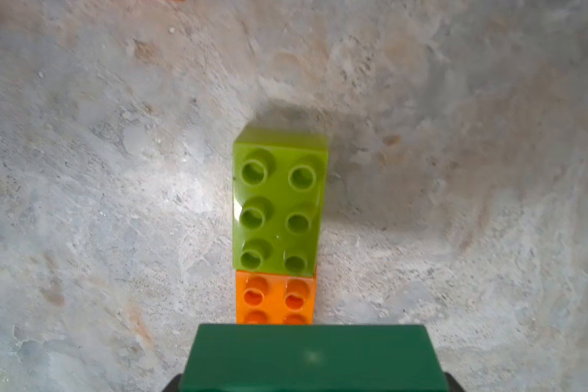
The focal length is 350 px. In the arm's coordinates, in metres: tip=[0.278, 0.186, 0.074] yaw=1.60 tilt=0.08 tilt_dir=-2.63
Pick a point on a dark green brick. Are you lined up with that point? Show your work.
Dark green brick: pixel (310, 359)
Spot straight below the gripper: (307, 389)
Gap right in the picture ≈ 0.001 m
Gap up in the picture ≈ 0.018 m
Picture right, in the arm's axes = (cos(yaw), sin(yaw)) = (cos(1.60), sin(1.60)) = (-0.029, 1.000)
Picture up, in the arm's axes = (-sin(yaw), cos(yaw)) = (-1.000, -0.029)
Move = gap right × picture right + gap up × picture up = 0.001 × (-0.029, 1.000) + 0.018 × (-1.000, -0.029) = (-0.018, 0.000) m
Target = tip + move = (0.278, 0.186) + (-0.018, 0.000) = (0.260, 0.186) m
Length of the move = √((-0.018)² + 0.000²) = 0.018 m
Lined up (within 0.02 m)? 0.018 < 0.02, so yes
